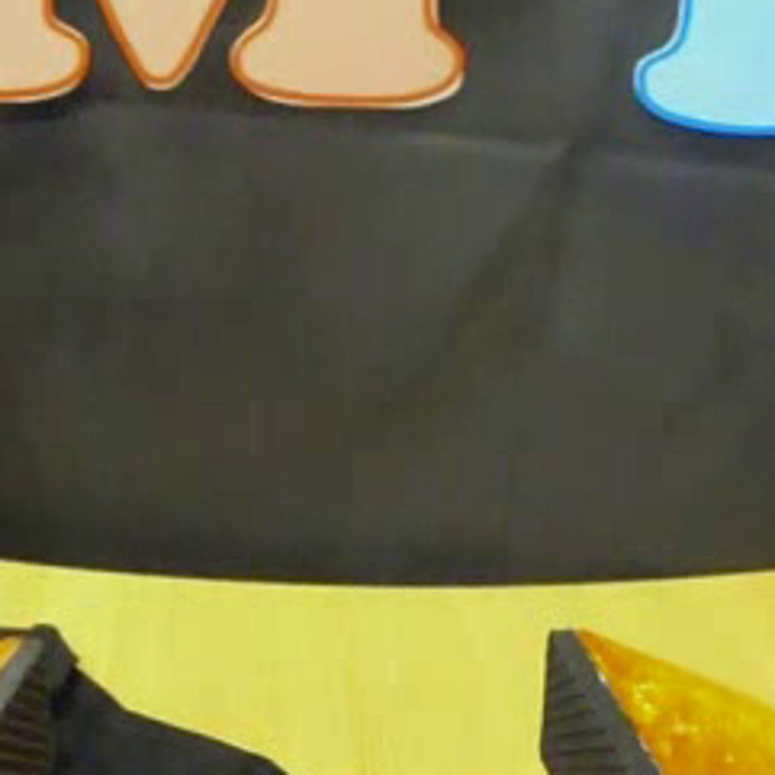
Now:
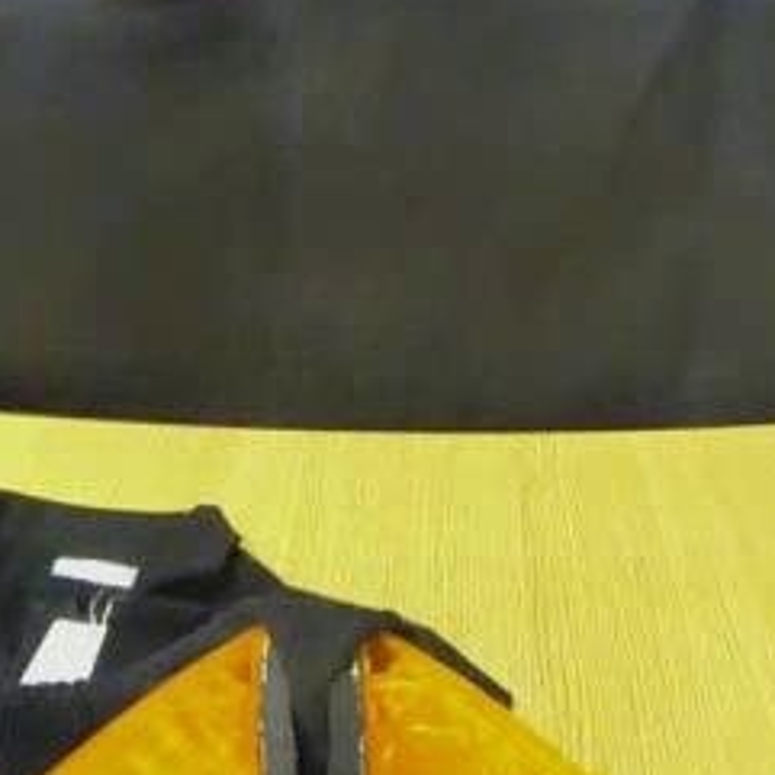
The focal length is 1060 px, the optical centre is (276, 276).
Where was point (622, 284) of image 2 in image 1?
[445, 441]
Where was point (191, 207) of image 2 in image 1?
[6, 336]
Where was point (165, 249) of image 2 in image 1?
out of view
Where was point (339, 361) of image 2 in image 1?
[147, 505]
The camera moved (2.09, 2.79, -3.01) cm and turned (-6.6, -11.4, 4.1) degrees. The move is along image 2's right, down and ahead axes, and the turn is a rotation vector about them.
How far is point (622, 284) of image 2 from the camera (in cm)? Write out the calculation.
Match in image 1: (445, 441)
Lens distortion: too large to triangulate
Depth by eye ~ 72.9 cm
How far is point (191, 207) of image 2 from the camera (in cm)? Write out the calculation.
Match in image 1: (6, 336)
Lens distortion: too large to triangulate
Depth by eye ~ 75.5 cm
